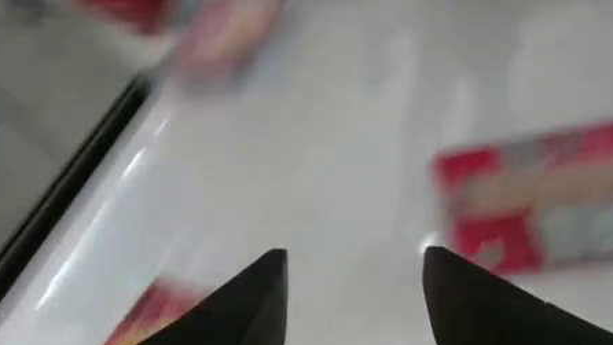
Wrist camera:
[request] Work out how far the spot at (55, 323) is from the camera's viewpoint.
[reply] 336 mm
[request] Please estimate how far the spot at (55, 323) lies from the spot at (221, 235).
[reply] 142 mm
[request] For this image, determine the depth of the spot at (180, 52).
[reply] 448 mm
[request] Is it the spot at (21, 59) or the spot at (157, 169) that's farther from the camera?
[reply] The spot at (21, 59)
[request] The spot at (448, 292) or the spot at (215, 142), which one's closer?
[reply] The spot at (448, 292)
[request] At what distance from the camera does the spot at (221, 235) appear?
[reply] 349 mm
